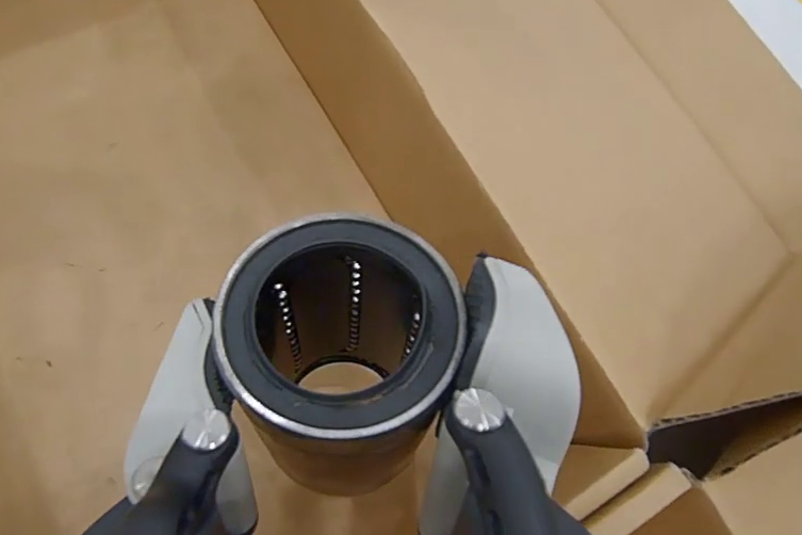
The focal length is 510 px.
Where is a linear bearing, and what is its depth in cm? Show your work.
Pixel: (338, 451)
Endpoints: (245, 413), (453, 273)
Size in pixels = √((453 − 245)² + (413 − 273)²) = 251 px
Real size ≈ 5.1 cm
Distance from the camera = focal length × real size ÷ size in pixels = 510 × 5.1 ÷ 251 = 10.4 cm
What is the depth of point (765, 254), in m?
0.250
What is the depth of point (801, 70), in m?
1.144
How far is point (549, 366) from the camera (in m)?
0.098
